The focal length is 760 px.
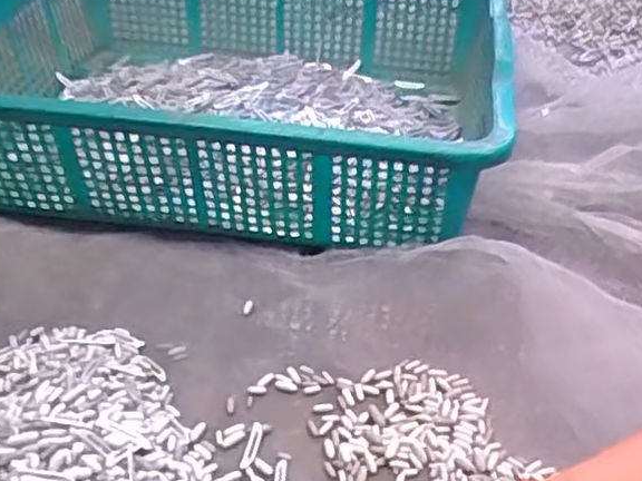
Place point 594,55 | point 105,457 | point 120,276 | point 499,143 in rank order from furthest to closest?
point 594,55 > point 120,276 > point 499,143 > point 105,457

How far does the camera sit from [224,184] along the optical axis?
610 millimetres

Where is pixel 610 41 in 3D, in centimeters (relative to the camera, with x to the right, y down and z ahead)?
(36.1, -24.7, 94.7)

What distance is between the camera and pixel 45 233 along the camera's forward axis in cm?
65.4

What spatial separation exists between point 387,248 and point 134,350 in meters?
0.206

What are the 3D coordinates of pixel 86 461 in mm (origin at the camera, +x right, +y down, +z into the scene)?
(-129, 122, 418)

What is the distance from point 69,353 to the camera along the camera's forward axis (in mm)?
515

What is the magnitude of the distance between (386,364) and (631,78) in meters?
0.525

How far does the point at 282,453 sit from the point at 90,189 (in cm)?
29.2

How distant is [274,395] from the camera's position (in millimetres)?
509

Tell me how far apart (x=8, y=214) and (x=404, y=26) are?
44.7 cm

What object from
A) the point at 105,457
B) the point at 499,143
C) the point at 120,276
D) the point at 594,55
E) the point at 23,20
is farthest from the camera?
the point at 594,55

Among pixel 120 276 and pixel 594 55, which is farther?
pixel 594 55

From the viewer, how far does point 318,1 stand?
839 millimetres

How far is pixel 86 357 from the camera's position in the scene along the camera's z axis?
51.1cm

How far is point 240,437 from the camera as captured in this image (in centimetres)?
47.9

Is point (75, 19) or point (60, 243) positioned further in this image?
point (75, 19)

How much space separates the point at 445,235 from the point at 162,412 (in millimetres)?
255

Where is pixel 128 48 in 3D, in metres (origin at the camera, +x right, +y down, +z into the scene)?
(-0.223, -0.222, 0.924)

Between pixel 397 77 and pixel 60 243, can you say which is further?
pixel 397 77

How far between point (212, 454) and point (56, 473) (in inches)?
3.79

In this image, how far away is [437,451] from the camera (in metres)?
0.464

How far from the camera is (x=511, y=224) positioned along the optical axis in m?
0.645
